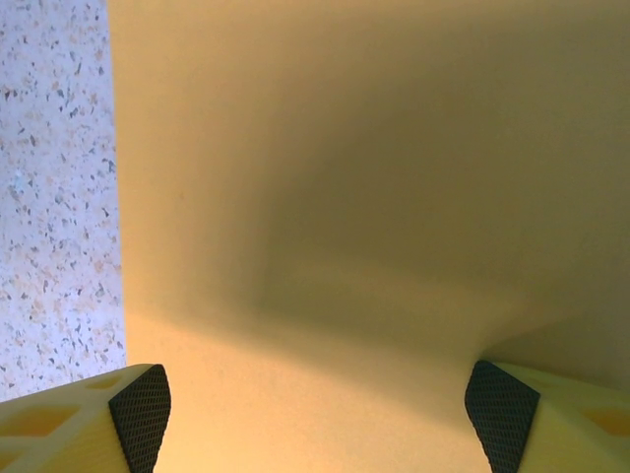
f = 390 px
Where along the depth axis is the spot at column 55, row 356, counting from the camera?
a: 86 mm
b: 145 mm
b
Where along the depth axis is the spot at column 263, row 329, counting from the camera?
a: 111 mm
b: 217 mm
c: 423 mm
a
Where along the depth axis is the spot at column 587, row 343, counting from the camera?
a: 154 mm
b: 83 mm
b
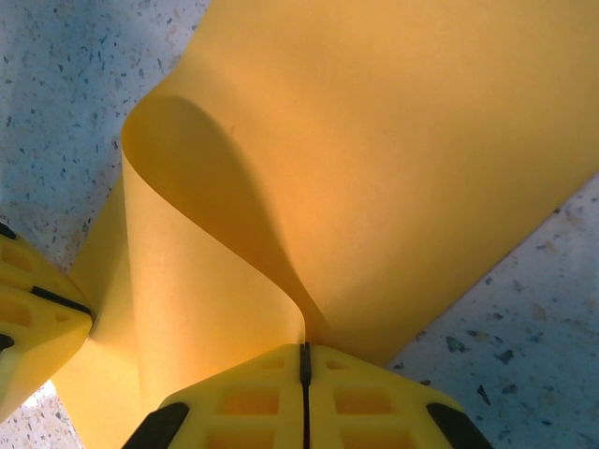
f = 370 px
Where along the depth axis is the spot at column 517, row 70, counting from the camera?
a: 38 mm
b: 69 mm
b
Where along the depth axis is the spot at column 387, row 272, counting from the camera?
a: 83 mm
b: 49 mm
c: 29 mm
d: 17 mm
a
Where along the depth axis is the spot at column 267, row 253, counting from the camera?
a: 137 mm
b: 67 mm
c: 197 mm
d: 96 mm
d
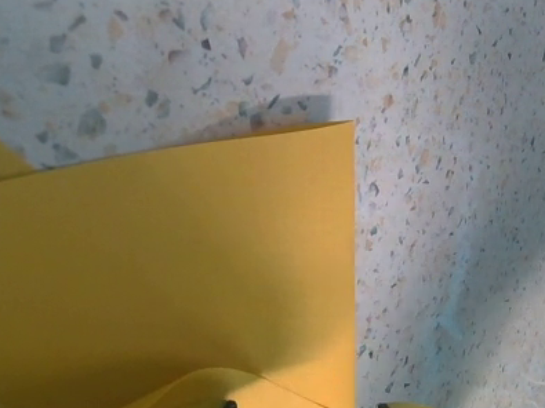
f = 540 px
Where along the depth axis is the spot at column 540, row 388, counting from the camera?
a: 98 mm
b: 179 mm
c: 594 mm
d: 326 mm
d
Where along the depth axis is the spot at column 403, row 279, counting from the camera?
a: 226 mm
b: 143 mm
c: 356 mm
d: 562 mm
b
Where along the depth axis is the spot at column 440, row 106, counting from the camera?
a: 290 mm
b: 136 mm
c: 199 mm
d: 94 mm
b
